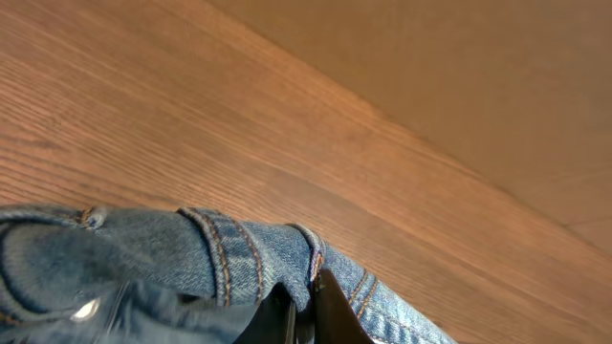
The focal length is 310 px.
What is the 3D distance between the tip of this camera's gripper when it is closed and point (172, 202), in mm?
237

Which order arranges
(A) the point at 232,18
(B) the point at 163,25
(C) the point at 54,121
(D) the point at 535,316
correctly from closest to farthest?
(C) the point at 54,121 < (B) the point at 163,25 < (A) the point at 232,18 < (D) the point at 535,316

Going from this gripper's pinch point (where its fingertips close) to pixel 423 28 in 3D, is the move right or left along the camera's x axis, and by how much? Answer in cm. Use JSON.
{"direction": "right", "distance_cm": 12.7}

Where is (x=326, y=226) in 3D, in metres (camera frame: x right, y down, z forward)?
(0.022, 0.062, 0.356)

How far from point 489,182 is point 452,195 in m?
0.098

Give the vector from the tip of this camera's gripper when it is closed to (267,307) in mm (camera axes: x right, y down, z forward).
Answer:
(-8, -5, -28)

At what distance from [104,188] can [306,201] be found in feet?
0.652

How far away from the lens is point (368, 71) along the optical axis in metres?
0.407

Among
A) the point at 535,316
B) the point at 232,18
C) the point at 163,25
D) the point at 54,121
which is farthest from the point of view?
the point at 535,316

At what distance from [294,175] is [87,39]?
0.849 ft

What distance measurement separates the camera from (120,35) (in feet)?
1.102

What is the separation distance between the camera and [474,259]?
437mm

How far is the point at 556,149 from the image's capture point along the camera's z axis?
41.6cm

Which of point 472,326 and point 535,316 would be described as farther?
point 535,316

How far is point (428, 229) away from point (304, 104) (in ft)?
0.779

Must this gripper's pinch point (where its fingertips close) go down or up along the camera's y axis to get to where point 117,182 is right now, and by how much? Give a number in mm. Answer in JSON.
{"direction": "up", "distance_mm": 25}

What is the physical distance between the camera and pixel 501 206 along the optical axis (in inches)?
19.91

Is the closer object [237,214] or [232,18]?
[237,214]

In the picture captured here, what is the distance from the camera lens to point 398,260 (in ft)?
1.248

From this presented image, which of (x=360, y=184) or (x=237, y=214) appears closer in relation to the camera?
(x=237, y=214)

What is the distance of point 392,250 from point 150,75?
344 mm

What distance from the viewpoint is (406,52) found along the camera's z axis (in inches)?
14.43

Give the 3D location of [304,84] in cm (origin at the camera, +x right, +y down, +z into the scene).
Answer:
(-0.3, -12.0, 42.0)

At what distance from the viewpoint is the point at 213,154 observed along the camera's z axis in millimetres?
330

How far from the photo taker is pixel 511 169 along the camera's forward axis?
476 mm

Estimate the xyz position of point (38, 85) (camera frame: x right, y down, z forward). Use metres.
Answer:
(-0.247, -0.081, 0.284)

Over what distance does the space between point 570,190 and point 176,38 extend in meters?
0.601
